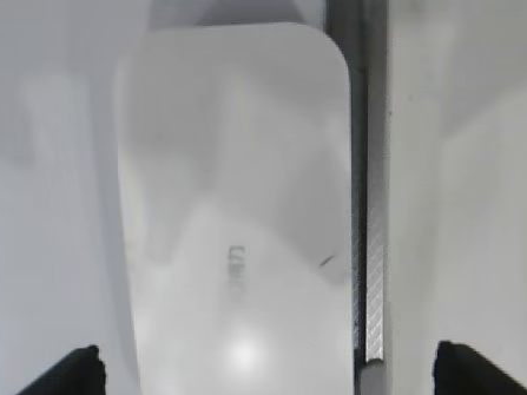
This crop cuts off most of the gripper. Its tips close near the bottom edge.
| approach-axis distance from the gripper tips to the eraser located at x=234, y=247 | 4.2 cm |
